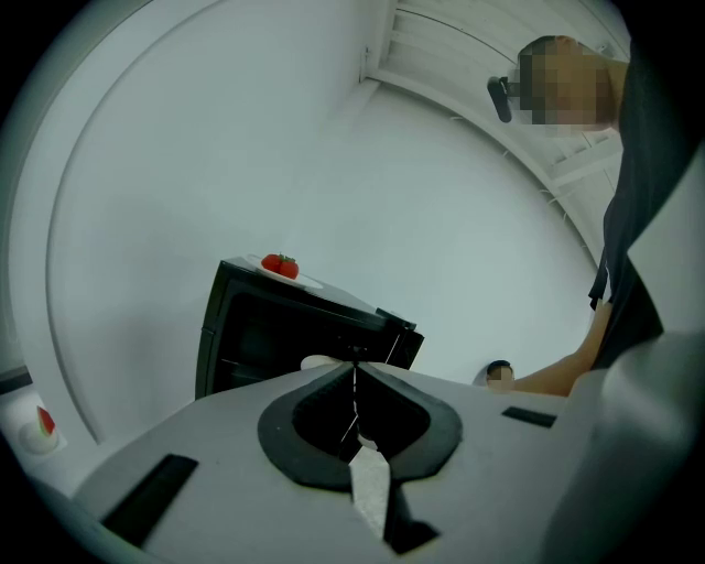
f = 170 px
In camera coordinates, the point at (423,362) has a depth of 104cm.
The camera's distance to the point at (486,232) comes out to 101cm.
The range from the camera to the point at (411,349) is 34cm.
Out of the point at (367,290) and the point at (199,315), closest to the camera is the point at (199,315).
